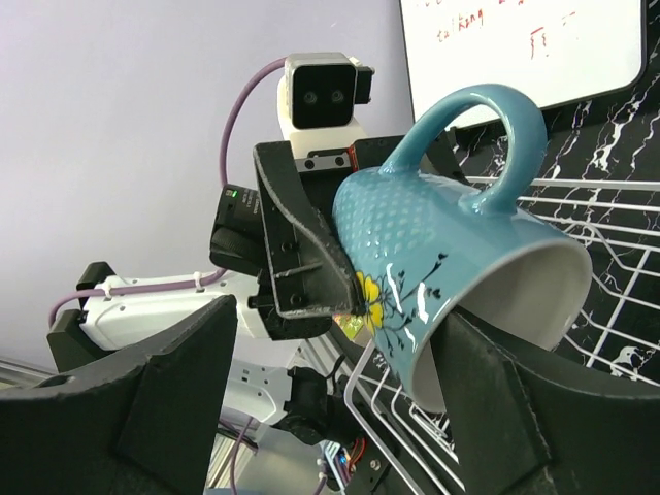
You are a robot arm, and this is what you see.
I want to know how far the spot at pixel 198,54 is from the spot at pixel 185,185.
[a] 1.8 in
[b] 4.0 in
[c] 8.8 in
c
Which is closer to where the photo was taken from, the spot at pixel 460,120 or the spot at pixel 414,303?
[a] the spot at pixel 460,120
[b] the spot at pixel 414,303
b
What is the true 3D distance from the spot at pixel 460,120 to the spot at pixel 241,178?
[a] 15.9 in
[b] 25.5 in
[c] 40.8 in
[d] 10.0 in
a
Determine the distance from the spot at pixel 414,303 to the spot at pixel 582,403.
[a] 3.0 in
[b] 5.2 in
a
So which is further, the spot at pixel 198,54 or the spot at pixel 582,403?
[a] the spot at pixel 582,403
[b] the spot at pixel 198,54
b
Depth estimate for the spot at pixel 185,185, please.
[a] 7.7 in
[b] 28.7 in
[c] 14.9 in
b
